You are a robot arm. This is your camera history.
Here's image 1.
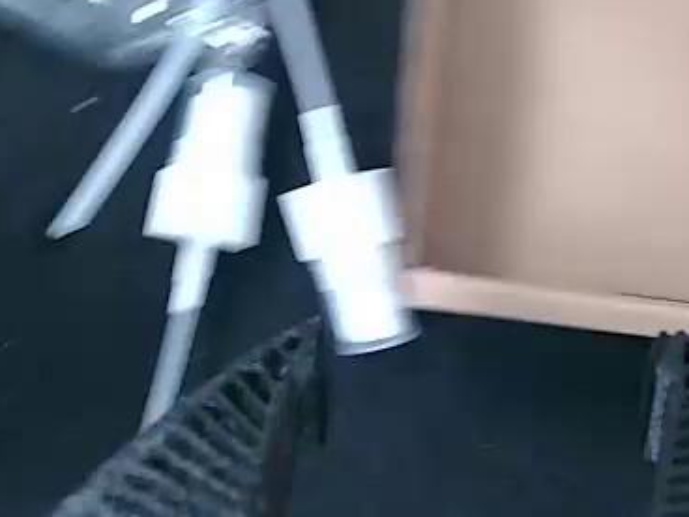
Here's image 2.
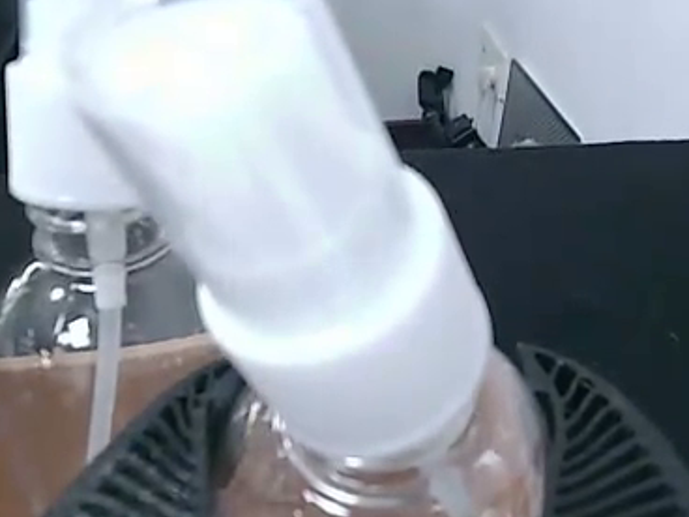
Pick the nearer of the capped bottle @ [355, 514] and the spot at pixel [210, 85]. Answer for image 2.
the spot at pixel [210, 85]
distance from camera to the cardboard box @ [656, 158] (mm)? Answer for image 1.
201 mm
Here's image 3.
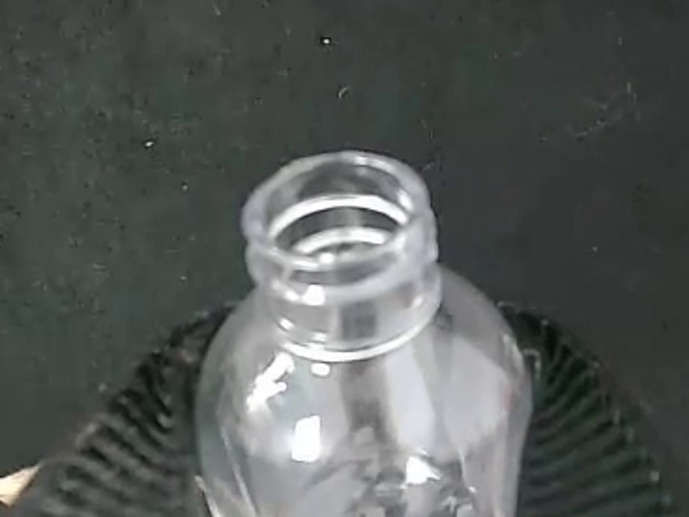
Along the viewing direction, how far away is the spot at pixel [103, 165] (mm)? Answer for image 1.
213 mm
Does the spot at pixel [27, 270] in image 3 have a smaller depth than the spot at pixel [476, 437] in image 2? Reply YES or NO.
NO
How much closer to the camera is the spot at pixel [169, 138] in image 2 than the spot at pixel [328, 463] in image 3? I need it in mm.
34 mm
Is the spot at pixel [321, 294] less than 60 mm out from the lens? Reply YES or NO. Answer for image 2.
NO
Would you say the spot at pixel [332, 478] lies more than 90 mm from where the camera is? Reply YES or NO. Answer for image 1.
YES
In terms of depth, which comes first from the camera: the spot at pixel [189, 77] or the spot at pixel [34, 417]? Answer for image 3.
the spot at pixel [189, 77]
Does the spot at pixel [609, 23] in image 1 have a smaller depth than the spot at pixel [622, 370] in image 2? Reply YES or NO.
YES
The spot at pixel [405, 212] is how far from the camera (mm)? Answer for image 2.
87 mm
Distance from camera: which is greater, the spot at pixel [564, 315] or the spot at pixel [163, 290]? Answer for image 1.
the spot at pixel [163, 290]
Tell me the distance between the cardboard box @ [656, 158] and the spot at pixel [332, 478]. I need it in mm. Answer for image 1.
111 mm
